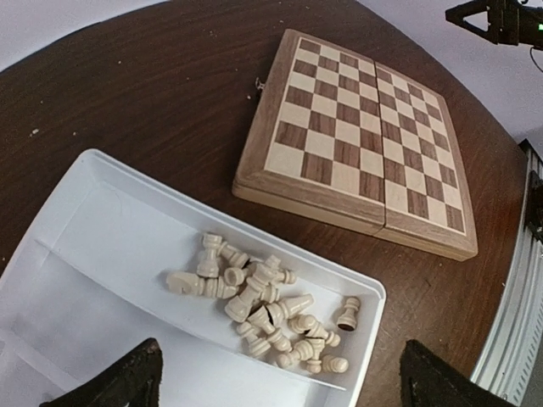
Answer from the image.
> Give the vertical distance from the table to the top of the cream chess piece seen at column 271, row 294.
Approximately 1.6 cm
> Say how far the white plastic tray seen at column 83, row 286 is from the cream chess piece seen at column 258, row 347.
Approximately 14.5 cm
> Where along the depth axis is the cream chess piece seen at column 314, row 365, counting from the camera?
Approximately 19.7 cm
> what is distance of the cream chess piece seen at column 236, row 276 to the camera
Approximately 20.3 cm
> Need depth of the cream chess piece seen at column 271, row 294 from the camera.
Approximately 21.1 cm
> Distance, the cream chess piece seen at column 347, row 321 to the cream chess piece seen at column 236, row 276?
Approximately 9.6 cm
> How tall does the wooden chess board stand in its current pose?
Approximately 2.6 cm
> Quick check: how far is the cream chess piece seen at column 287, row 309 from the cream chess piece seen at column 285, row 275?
Approximately 2.7 cm
